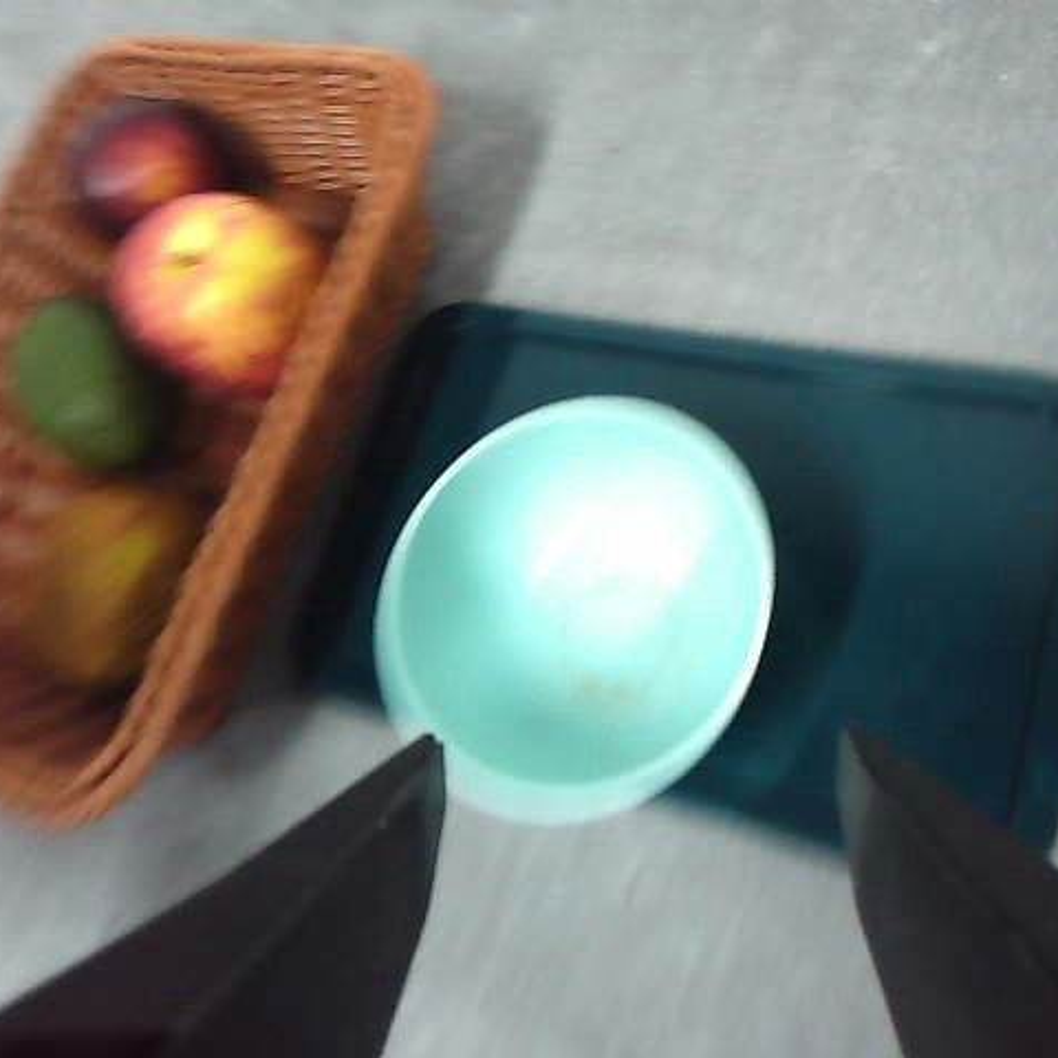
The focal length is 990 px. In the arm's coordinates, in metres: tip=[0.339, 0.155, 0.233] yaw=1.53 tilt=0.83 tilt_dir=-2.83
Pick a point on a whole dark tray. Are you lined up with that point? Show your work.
Whole dark tray: pixel (929, 598)
Spot straight below the gripper: (865, 872)
Error right in the picture ≈ 0.027 m
Error up in the picture ≈ 0.082 m
Picture right, in the arm's axes = (cos(yaw), sin(yaw)) = (cos(1.53), sin(1.53)) = (0.041, 0.999)
Picture up, in the arm's axes = (-sin(yaw), cos(yaw)) = (-0.999, 0.041)
Move = error right × picture right + error up × picture up = 0.027 × (0.041, 0.999) + 0.082 × (-0.999, 0.041) = (-0.081, 0.030) m
Target = tip + move = (0.339, 0.155) + (-0.081, 0.030) = (0.258, 0.185) m
Distance to move = √((-0.081)² + 0.030²) = 0.086 m
Lined up (within 0.02 m)? 0.086 ≥ 0.02, so no
